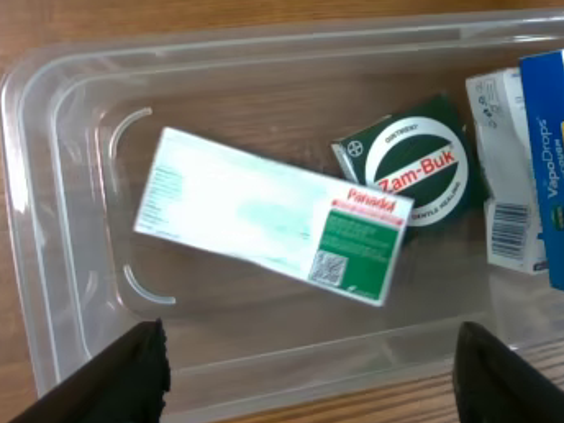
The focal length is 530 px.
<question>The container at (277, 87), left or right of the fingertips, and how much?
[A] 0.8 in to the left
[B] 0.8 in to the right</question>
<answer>A</answer>
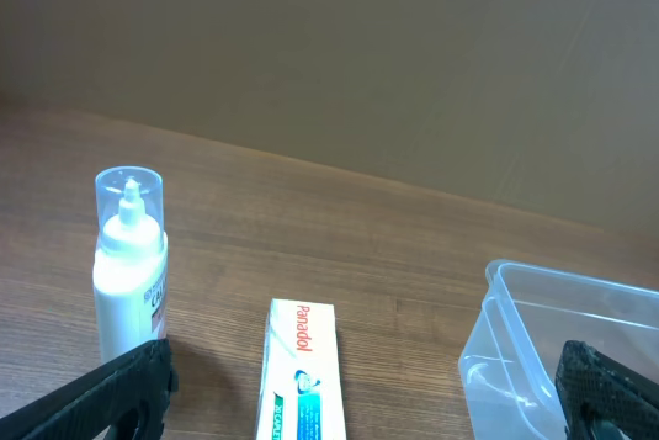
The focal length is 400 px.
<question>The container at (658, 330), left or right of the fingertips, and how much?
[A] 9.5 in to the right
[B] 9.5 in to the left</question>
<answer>A</answer>
